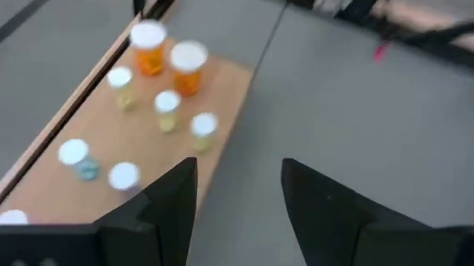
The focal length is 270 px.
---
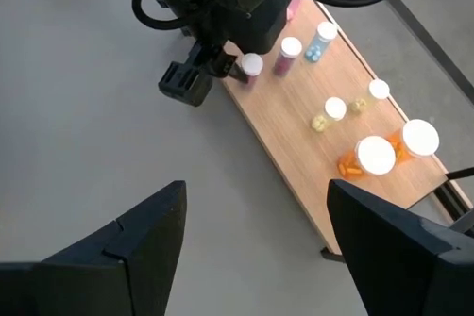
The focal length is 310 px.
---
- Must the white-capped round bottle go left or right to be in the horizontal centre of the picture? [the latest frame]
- Left
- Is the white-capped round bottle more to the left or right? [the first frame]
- Left
